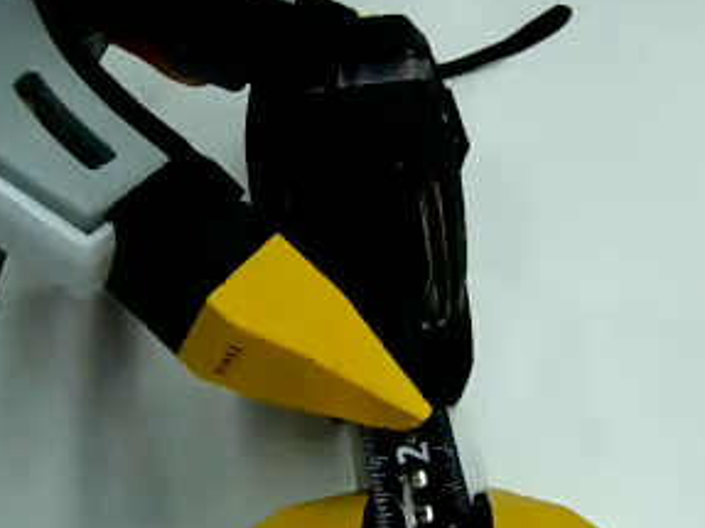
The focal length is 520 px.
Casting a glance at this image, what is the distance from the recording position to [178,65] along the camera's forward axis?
154 mm

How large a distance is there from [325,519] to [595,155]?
0.163m

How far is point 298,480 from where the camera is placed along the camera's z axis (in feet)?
0.452

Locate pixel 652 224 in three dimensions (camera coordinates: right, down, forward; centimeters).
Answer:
(10.4, -1.3, 16.0)

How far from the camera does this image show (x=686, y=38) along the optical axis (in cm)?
22.3

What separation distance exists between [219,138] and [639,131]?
190mm

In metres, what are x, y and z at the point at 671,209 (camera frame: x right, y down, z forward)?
(0.115, -0.019, 0.162)

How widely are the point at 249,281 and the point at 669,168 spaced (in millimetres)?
168

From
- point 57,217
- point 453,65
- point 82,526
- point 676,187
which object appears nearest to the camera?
point 57,217

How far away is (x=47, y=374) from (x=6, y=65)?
0.130 m

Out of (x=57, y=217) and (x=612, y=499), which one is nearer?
(x=57, y=217)

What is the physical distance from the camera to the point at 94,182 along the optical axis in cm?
8.1

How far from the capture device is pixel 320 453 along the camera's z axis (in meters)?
0.142

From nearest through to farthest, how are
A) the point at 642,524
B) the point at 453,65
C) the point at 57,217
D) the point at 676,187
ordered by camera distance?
the point at 57,217
the point at 642,524
the point at 676,187
the point at 453,65

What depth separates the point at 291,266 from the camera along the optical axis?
0.311 ft

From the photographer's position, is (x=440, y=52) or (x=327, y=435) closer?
(x=327, y=435)

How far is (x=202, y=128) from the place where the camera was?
0.246m

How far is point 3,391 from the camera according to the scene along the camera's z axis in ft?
0.553

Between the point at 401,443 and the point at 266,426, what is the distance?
0.049 meters

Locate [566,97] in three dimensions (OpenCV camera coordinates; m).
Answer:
(0.092, -0.073, 0.206)

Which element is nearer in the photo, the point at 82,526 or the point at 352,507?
the point at 352,507

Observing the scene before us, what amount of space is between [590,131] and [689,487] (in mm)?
142

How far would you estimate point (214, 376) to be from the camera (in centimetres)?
9.6
